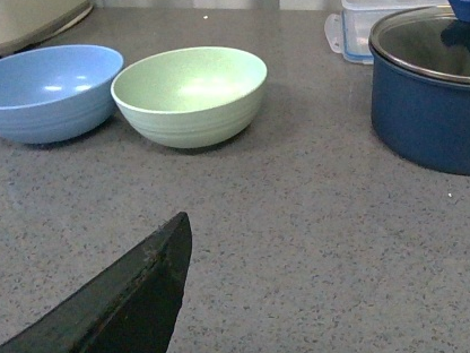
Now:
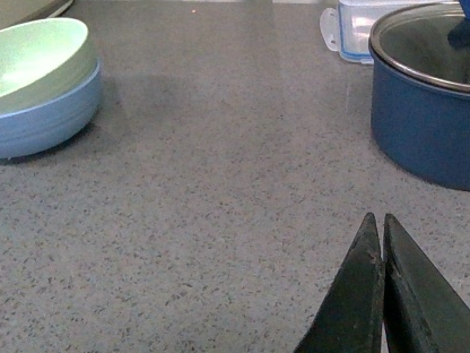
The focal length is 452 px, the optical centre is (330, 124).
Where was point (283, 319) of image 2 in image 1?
[291, 278]
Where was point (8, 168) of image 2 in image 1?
[42, 153]
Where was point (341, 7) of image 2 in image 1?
[345, 12]
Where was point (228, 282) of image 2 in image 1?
[243, 248]
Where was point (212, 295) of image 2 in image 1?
[229, 259]
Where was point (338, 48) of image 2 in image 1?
[341, 50]
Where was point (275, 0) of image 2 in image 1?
[282, 7]
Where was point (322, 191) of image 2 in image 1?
[326, 174]
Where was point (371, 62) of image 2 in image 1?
[371, 61]
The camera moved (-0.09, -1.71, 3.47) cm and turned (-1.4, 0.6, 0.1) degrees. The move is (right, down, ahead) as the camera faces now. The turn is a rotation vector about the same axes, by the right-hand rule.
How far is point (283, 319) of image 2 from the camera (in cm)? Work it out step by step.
In image 1: (291, 278)
Lens distortion: small
With the camera's turn undone = (291, 278) rotated by (1.4, -0.6, -0.1) degrees = (287, 266)
Shift in y = 266 - 319 = -53 px
Pixels from centre = 266 - 124 = 142 px
Depth = (focal length × move down - pixels from centre × move ahead) / shift = (452 × (-1.71) - 142 × 3.47) / (-53) = (-772.92 - 492.74) / (-53) = -1265.66 / (-53) = 23.9 cm
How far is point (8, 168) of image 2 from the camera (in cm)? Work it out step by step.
In image 1: (42, 153)
Lens distortion: small
With the camera's turn undone = (42, 153) rotated by (1.4, -0.6, -0.1) degrees = (36, 143)
Shift in x = 36 - 8 = 28 px
Pixels from centre = 36 - 330 = -294 px
Depth = (focal length × move right - pixels from centre × move ahead) / shift = (452 × (-0.09) - (-294) × 3.47) / 28 = (-40.68 - (-1020.18)) / 28 = 979.5 / 28 = 35.0 cm
